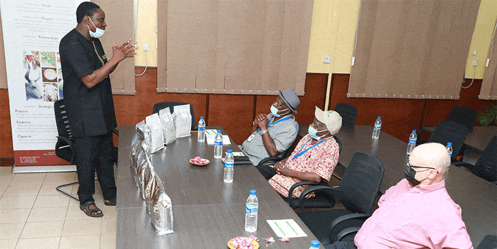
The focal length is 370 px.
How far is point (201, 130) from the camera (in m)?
3.576
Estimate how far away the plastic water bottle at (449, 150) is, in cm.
369.7
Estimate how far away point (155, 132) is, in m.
3.045
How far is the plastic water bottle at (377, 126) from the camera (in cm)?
424.2
